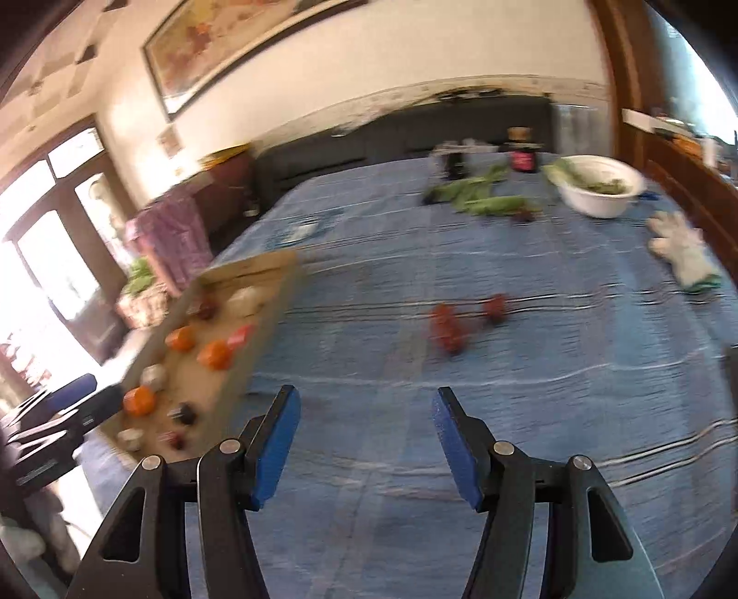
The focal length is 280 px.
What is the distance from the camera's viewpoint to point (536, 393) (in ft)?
0.538

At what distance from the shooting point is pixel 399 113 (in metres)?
1.104

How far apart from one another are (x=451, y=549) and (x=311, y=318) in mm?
245

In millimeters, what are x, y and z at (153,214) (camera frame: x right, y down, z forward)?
(-1105, -542, 1114)

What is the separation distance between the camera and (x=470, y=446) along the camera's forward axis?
6.8 centimetres

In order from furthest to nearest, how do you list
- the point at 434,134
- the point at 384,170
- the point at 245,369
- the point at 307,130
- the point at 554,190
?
1. the point at 307,130
2. the point at 434,134
3. the point at 384,170
4. the point at 554,190
5. the point at 245,369

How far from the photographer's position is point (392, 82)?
1119mm

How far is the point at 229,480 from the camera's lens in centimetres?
6.1

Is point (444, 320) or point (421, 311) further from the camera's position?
point (421, 311)

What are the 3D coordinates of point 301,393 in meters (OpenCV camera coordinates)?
(-0.052, 0.063, 0.226)

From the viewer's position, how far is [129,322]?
2101 mm

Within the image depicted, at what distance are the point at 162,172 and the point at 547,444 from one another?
3.238 meters

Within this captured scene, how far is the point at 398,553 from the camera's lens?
0.118 m

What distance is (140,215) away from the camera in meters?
1.078

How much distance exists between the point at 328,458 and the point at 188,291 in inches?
13.94

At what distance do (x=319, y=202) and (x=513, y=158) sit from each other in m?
0.416

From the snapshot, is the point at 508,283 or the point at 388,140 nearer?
the point at 508,283

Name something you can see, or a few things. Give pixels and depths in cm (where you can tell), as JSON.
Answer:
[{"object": "white glove", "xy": [684, 257]}, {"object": "dark jar", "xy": [522, 154], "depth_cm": 41.2}]
